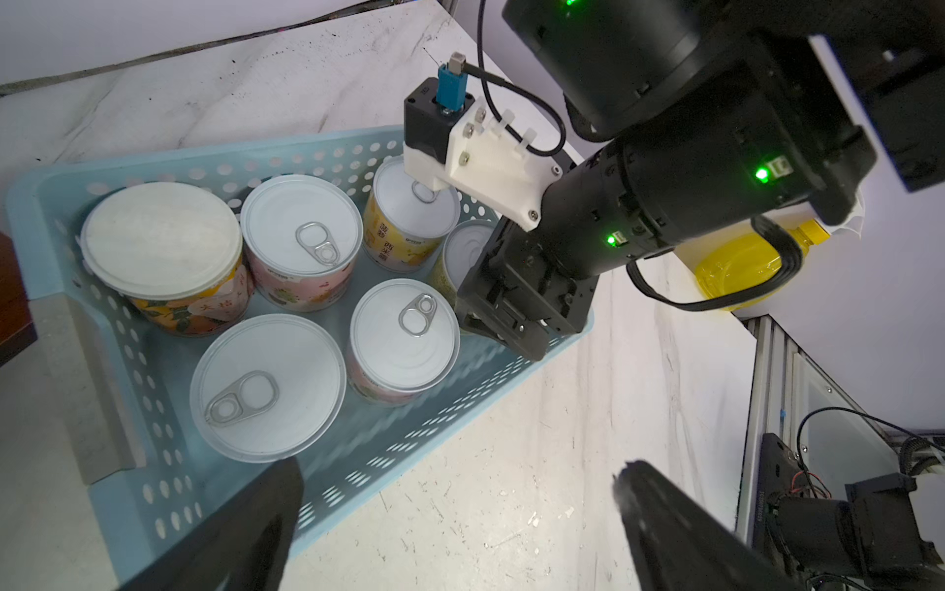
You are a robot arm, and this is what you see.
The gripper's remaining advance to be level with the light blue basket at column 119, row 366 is 3 inches.
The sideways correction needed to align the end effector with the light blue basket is 7 inches left.
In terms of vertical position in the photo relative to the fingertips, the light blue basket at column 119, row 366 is further up.
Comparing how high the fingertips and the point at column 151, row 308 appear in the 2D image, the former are lower.
